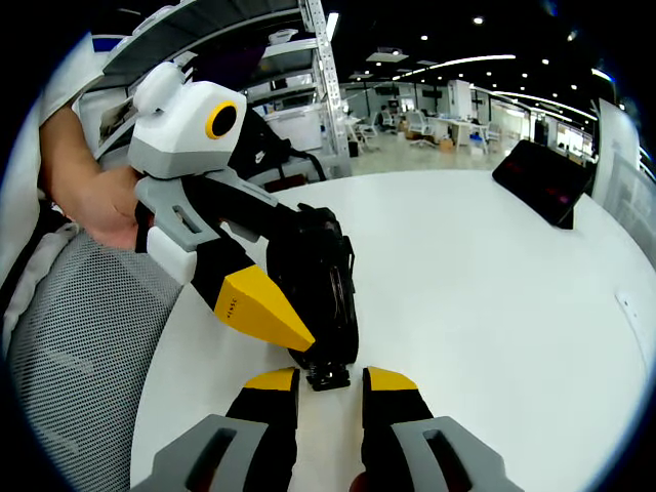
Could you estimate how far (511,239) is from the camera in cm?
21.9

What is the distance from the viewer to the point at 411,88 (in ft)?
13.041

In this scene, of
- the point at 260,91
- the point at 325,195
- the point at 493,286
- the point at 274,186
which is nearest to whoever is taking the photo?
the point at 493,286

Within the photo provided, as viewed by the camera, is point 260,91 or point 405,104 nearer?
point 260,91

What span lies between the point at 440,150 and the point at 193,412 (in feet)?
14.598

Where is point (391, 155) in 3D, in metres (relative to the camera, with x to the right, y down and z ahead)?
(0.980, -1.735, 3.154)

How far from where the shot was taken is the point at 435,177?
40.8cm

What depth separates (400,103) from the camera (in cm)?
423.1

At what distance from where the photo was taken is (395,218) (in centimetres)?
28.7

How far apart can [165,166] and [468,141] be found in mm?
4947

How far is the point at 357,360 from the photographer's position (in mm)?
143

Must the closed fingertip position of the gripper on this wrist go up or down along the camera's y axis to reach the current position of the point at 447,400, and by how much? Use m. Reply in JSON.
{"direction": "down", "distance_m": 0.030}

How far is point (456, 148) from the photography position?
3195 millimetres

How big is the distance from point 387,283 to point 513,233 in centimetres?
21.8

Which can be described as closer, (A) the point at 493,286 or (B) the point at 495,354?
(B) the point at 495,354

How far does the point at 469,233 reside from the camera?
0.785 feet

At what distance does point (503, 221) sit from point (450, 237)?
4.79 inches

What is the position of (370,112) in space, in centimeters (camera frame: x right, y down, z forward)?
(97.7, -369.8, 439.6)

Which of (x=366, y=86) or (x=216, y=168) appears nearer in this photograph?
(x=216, y=168)

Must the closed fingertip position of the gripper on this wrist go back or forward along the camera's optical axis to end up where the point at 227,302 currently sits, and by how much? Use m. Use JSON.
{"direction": "back", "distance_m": 0.038}

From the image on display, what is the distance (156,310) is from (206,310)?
0.086 metres

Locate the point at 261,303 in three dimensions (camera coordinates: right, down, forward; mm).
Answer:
(-29, 18, 87)

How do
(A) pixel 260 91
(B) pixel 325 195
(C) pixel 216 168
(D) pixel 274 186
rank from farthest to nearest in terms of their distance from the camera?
(A) pixel 260 91
(D) pixel 274 186
(B) pixel 325 195
(C) pixel 216 168

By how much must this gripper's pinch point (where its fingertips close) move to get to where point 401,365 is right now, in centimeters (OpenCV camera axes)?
(4.5, 1.1, 0.9)

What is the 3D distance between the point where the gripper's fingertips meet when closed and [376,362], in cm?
3.3

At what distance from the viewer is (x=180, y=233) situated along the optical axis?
0.081m

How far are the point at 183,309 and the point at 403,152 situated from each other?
12.665 feet
